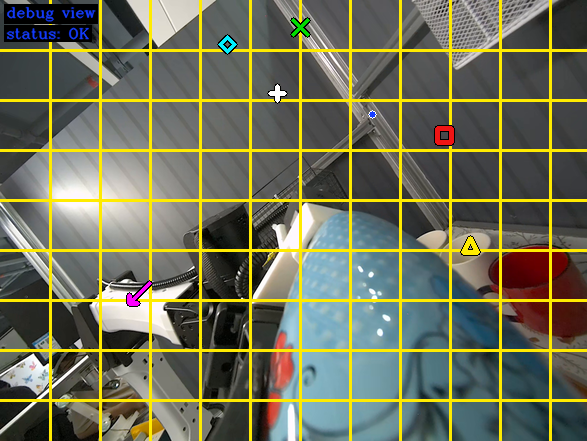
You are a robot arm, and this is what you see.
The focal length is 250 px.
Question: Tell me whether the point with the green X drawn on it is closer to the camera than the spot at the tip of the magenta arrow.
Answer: No.

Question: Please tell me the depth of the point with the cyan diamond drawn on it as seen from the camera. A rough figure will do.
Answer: Around 0.72 meters.

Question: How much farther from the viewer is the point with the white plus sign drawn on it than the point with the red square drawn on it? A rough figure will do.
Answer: Estimated 0.13 meters.

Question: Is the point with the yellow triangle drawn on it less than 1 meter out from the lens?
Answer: Yes.

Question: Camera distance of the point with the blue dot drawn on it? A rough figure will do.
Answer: 0.76 meters or so.

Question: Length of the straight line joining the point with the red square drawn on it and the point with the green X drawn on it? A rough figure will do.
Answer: ~0.50 meters

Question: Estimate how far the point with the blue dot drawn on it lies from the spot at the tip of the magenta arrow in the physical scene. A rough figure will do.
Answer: 0.75 meters or so.

